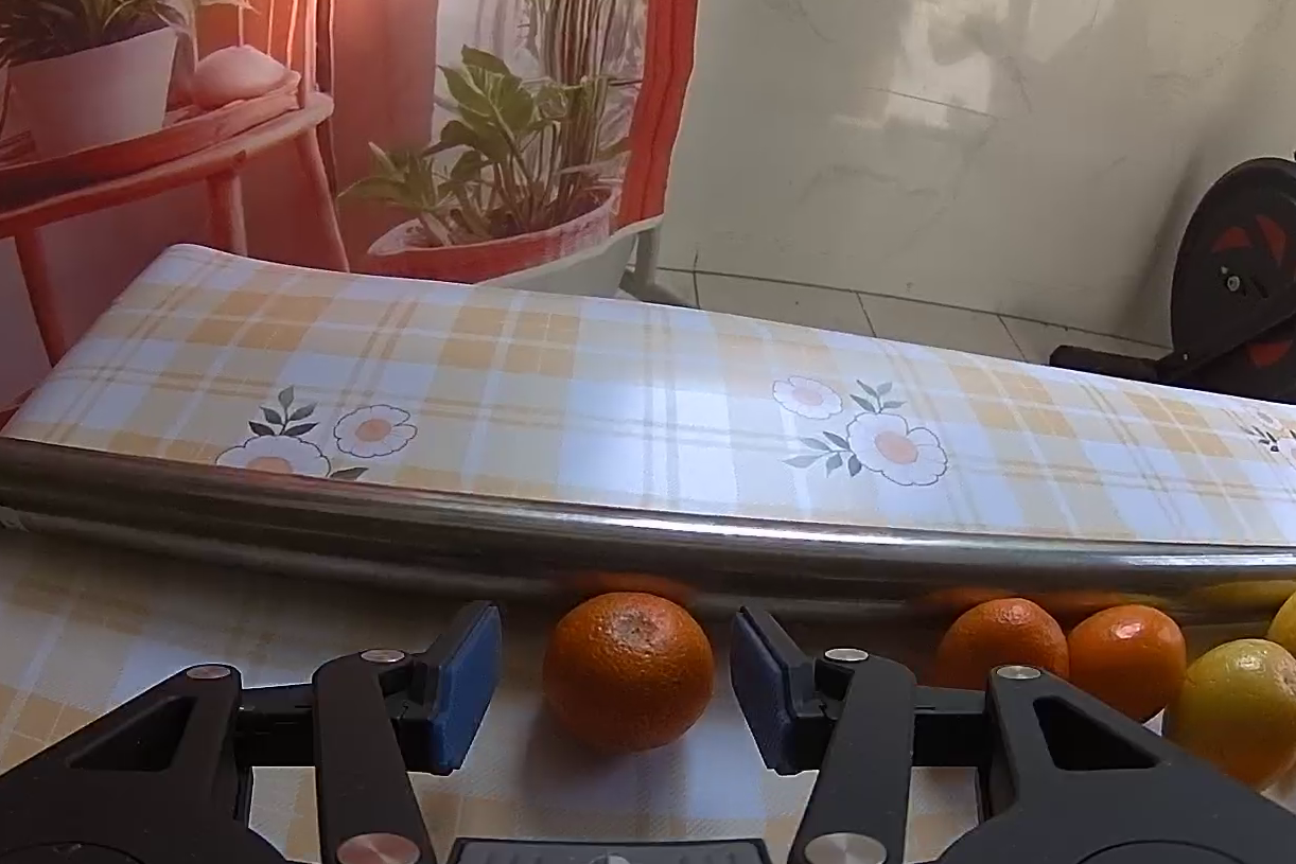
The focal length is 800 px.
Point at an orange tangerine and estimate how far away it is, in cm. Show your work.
Pixel: (629, 671)
Opposite edges: (542, 673), (715, 673)
Apparent span = 715 - 542 = 173 px
True span: about 3.8 cm
Depth = focal length * true span / apparent span = 800 * 3.8 / 173 = 17.6 cm
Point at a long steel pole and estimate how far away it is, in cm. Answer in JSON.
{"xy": [521, 512], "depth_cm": 19.5}
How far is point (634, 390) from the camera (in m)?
0.286
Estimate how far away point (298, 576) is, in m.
0.194
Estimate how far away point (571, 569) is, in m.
0.194
